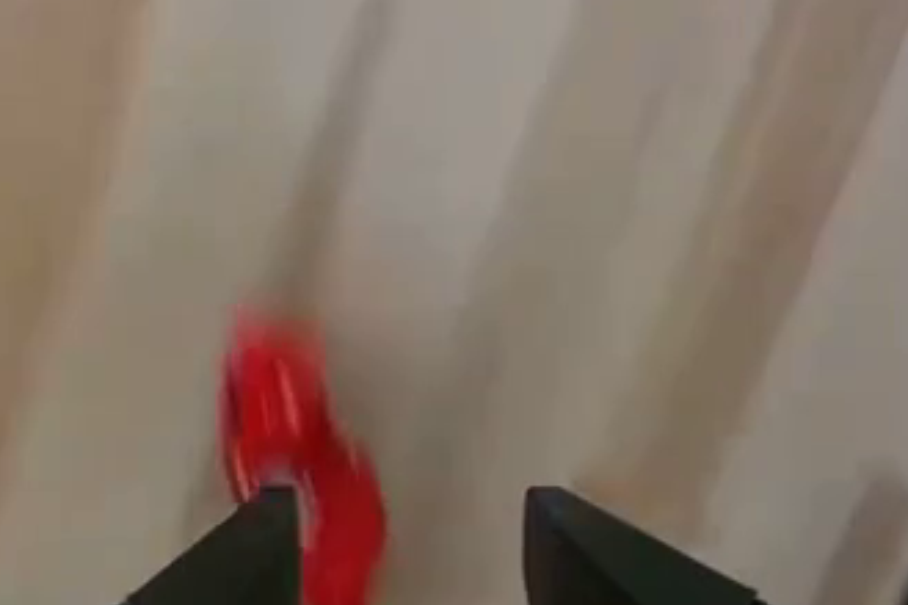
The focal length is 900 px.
[INFO] the red candy at pixel column 285, row 443 offset left or right of the jaws: Left 2.1 cm
[INFO] remaining stroke from the gripper tips to the red candy at pixel column 285, row 443: 8.3 cm
